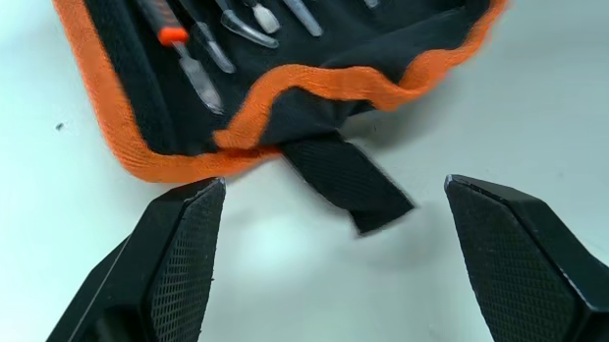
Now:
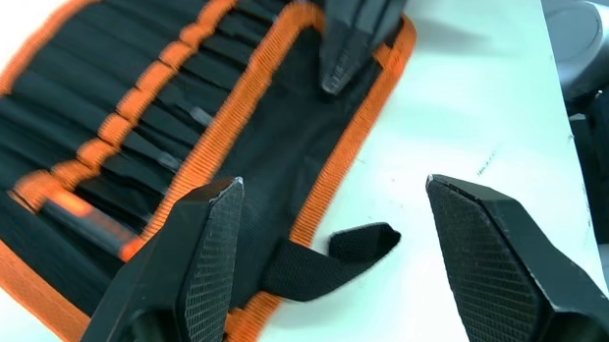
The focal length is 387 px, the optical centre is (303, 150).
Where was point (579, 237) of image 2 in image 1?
out of view
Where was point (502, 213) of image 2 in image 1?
on the gripper
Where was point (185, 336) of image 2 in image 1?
on the gripper
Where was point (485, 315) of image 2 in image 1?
on the gripper
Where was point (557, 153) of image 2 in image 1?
out of view
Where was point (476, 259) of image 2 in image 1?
on the gripper
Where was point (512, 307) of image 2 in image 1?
on the gripper
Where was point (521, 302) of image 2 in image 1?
on the gripper
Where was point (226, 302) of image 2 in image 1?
on the gripper
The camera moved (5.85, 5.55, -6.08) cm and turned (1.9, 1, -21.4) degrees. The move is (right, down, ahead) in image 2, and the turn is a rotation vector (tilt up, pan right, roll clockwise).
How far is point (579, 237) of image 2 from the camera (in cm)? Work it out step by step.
In image 1: out of view, so can't triangulate
Depth ≈ 16.2 cm
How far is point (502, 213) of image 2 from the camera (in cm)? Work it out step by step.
In image 1: it moves with the camera, so can't triangulate
Depth ≈ 7.0 cm
